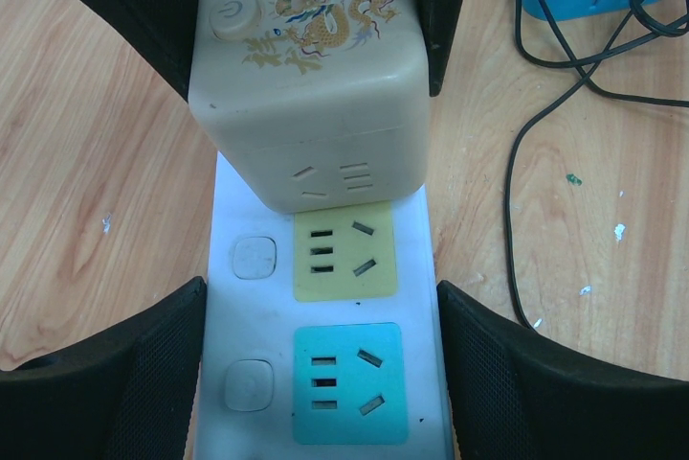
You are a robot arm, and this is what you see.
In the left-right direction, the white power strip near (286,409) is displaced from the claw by 0.011 meters to the left.
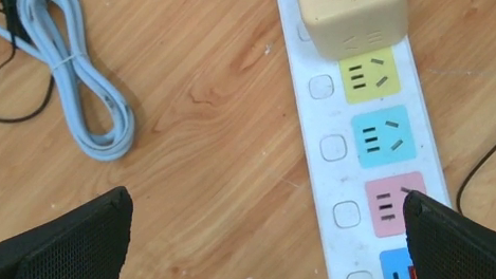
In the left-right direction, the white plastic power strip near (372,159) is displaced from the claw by 0.063 meters to the right.
